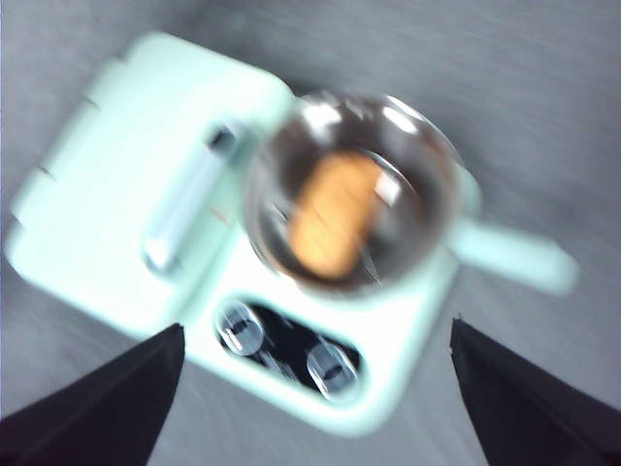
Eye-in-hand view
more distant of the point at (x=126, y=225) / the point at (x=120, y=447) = the point at (x=126, y=225)
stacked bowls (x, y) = not in frame
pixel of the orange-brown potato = (x=333, y=214)
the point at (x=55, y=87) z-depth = 0.499m
